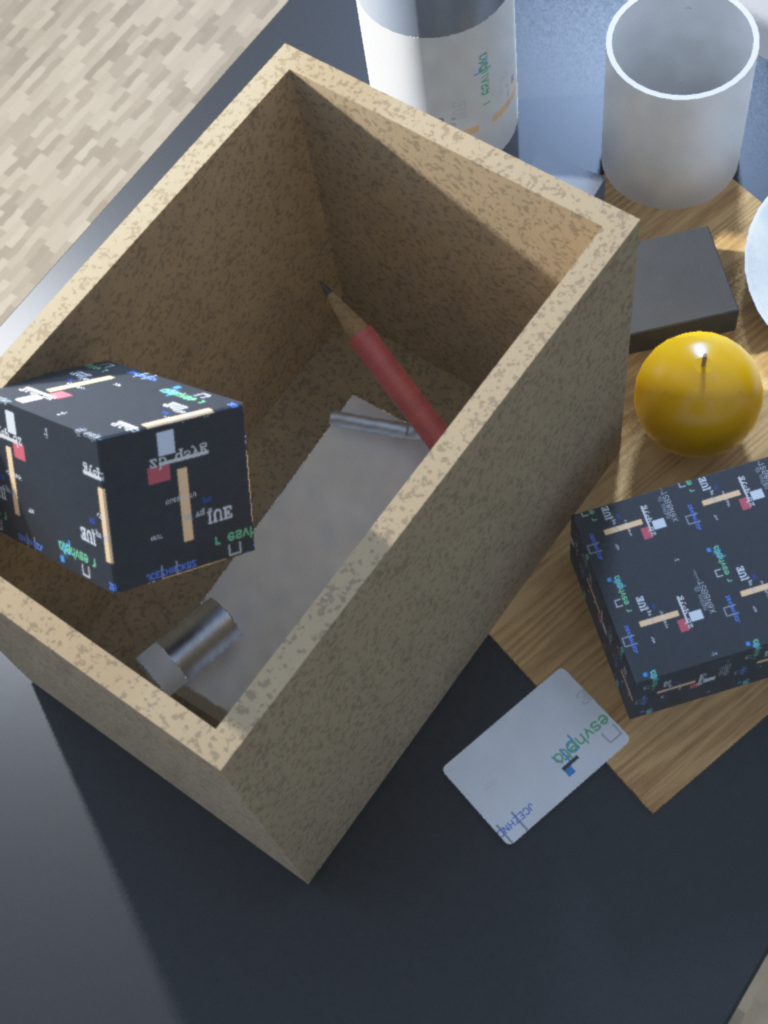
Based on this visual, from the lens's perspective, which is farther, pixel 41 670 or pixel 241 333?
pixel 241 333

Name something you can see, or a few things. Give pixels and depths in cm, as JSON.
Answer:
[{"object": "marker", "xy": [388, 372], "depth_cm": 77.2}, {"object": "battery", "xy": [189, 646], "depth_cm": 73.5}]

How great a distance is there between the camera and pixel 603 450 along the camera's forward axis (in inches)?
31.64

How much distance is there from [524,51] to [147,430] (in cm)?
52.7

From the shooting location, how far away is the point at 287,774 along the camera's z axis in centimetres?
62.6

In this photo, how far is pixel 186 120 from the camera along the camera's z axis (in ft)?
3.219

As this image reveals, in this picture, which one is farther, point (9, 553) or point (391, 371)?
point (391, 371)

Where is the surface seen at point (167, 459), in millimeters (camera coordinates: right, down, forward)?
(-86, -21, 578)

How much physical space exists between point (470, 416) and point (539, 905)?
0.275m

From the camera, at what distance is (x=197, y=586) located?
82.7 centimetres

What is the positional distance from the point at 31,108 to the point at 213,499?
63.68 inches

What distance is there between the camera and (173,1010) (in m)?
0.733

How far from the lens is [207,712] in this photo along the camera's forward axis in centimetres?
78.8

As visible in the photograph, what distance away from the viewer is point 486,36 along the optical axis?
79.8 cm

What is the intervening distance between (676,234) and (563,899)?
395mm

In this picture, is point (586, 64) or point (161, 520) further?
point (586, 64)

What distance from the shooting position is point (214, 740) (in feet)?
1.833

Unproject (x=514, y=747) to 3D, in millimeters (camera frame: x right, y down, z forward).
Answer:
(69, 125, 769)
